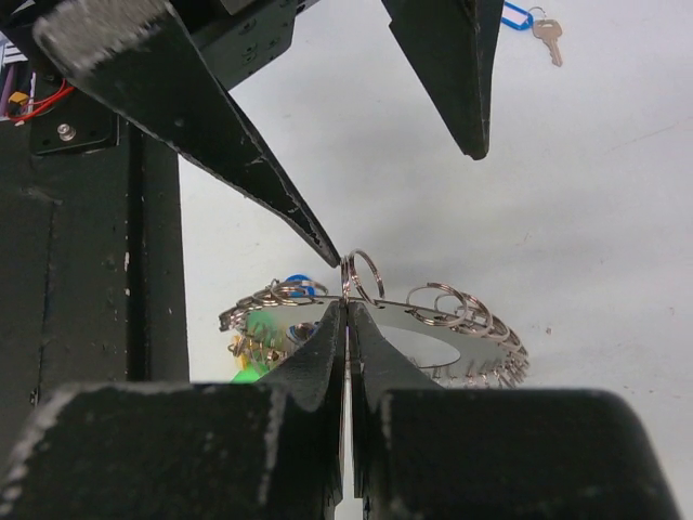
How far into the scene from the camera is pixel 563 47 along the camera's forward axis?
37.2cm

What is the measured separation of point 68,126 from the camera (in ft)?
1.16

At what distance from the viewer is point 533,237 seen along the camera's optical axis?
310mm

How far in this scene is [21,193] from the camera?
33.9 centimetres

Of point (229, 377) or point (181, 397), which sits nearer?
point (181, 397)

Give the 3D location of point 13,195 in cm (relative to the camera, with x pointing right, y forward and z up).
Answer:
(-27.3, 33.8, 5.4)

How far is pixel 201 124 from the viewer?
4.17 inches

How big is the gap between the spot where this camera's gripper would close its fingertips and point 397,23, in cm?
11.5

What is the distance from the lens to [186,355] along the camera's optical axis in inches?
11.60

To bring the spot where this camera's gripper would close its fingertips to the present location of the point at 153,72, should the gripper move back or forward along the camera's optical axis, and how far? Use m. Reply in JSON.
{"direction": "back", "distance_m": 0.064}

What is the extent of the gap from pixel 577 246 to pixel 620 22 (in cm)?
23.2

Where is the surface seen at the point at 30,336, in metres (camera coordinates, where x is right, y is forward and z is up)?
(-0.228, 0.298, -0.052)

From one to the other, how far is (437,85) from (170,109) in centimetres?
11.4

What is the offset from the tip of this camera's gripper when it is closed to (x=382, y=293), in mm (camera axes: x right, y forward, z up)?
(23, 148, -4)

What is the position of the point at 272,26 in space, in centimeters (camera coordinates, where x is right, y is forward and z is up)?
(-2.6, 14.0, 7.9)

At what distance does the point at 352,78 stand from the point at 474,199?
154 millimetres

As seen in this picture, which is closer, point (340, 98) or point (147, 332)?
point (147, 332)

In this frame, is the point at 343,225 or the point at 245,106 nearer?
the point at 343,225

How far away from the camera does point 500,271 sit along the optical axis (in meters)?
0.30

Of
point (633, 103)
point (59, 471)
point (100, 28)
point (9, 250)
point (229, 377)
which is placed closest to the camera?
point (59, 471)

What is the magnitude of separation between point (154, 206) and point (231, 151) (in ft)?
0.83

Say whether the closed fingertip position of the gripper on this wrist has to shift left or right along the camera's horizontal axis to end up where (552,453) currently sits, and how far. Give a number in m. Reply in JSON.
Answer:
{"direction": "right", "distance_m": 0.016}

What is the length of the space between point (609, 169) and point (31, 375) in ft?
1.48

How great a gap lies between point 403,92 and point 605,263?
8.28 inches

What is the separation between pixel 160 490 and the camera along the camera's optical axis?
30mm

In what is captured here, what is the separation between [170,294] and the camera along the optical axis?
1.024 ft

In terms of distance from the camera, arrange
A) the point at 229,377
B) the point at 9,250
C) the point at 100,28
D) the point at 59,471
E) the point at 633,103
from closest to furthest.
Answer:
the point at 59,471, the point at 100,28, the point at 229,377, the point at 9,250, the point at 633,103
